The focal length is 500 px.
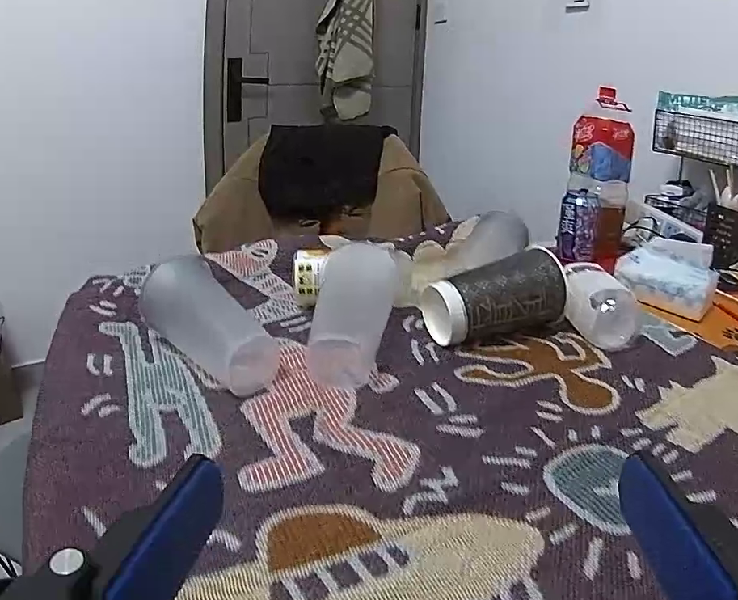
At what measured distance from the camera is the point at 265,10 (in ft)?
5.27

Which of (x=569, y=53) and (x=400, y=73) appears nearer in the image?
(x=569, y=53)

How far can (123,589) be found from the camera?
67 mm

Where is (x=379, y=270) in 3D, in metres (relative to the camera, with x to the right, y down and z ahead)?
(0.011, -0.030, 0.505)

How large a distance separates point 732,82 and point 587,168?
529 millimetres

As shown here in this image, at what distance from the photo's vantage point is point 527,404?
1.298 ft

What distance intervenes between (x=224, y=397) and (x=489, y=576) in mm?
261

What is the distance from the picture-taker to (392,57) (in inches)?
74.69

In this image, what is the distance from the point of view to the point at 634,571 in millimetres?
230

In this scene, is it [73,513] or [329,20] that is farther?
[329,20]

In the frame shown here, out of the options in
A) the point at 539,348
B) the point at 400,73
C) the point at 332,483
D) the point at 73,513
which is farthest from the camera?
the point at 400,73

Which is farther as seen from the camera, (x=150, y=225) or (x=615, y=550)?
(x=150, y=225)

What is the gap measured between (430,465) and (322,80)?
67.48 inches

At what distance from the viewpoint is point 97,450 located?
30.9 cm

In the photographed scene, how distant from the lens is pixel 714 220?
0.78 metres

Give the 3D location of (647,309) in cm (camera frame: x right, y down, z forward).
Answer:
(37.9, 1.0, 60.5)

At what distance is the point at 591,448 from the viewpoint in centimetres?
33.9

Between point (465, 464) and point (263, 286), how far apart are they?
364 mm

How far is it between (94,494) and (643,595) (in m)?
0.34

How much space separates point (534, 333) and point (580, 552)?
0.30m

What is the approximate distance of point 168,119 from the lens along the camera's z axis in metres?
1.62

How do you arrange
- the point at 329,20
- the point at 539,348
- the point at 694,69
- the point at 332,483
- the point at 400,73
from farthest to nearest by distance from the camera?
the point at 400,73 > the point at 329,20 > the point at 694,69 > the point at 539,348 > the point at 332,483

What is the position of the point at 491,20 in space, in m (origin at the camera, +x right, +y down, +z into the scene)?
(0.410, -1.001, 1.534)
